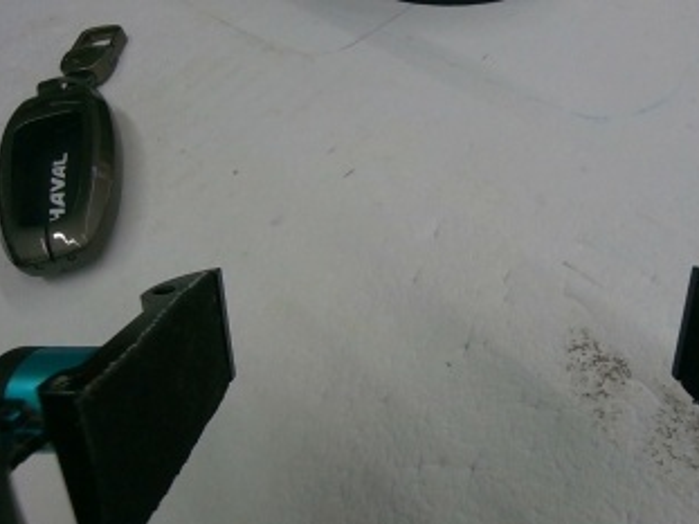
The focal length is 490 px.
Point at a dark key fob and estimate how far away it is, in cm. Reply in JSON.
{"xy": [57, 174], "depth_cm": 16.8}
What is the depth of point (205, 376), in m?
0.083
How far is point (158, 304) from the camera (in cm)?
7.6
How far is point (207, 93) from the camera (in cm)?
21.5
